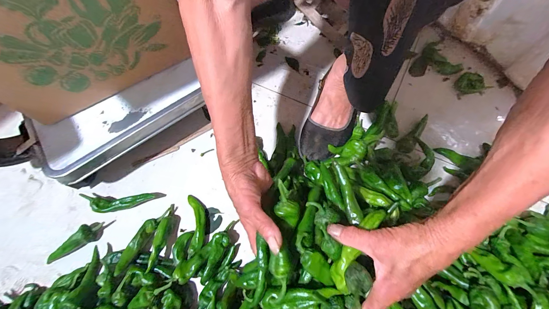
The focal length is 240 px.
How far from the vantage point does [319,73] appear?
55.4cm

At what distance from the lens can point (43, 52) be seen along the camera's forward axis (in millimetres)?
338

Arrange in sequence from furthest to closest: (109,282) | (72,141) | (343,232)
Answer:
(72,141) → (109,282) → (343,232)

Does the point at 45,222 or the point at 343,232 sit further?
the point at 45,222

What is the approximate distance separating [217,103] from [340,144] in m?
0.255

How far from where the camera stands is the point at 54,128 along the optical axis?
416 millimetres

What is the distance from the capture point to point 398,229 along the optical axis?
257 millimetres

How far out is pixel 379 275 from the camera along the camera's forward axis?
0.861 feet

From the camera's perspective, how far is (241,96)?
30.6 cm

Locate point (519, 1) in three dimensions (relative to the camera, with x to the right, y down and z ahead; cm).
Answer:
(44.1, -27.5, 43.0)

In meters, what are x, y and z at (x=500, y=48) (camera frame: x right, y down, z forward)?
(0.477, -0.224, 0.506)

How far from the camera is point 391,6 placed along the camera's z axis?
22.4 cm

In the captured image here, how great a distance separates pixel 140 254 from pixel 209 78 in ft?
1.074

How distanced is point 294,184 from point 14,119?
64.2 centimetres

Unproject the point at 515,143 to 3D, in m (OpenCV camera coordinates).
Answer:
(0.218, -0.010, 0.216)

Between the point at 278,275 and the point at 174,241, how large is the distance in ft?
0.779

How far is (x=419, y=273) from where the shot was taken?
0.789 ft

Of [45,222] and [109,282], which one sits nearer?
[109,282]

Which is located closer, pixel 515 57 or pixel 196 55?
pixel 196 55

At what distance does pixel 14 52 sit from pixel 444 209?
1.835ft

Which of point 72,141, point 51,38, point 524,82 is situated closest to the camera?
point 51,38

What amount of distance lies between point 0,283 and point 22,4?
0.461 meters

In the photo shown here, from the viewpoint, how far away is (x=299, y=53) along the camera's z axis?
1.918 ft
